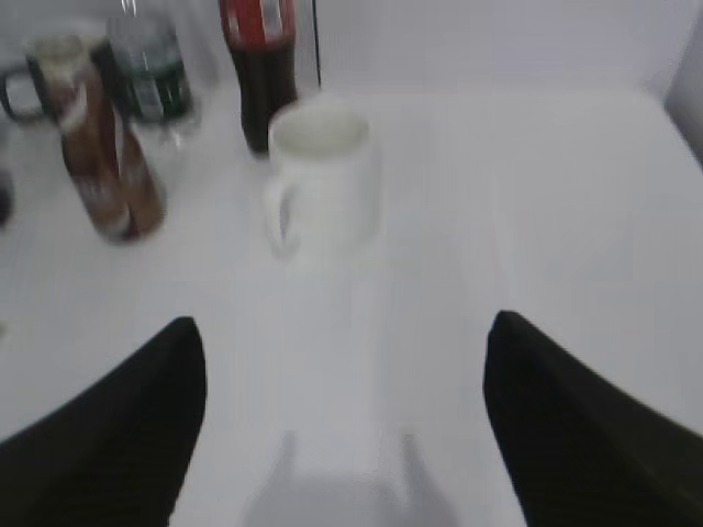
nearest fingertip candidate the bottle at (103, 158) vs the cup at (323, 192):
cup
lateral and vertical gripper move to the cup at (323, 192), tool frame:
left by 0.5 inches and down by 2.1 inches
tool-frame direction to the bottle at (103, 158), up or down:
down
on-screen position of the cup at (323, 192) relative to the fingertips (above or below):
above
